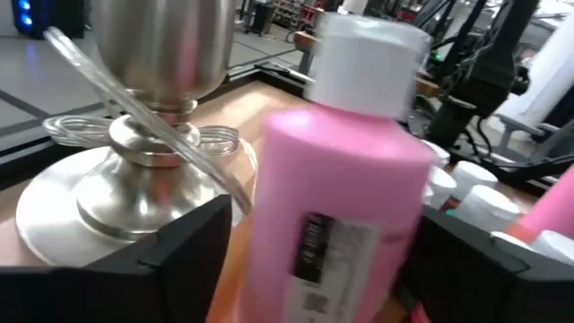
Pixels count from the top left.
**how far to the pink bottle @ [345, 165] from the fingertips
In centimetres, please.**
About 4.6 centimetres.

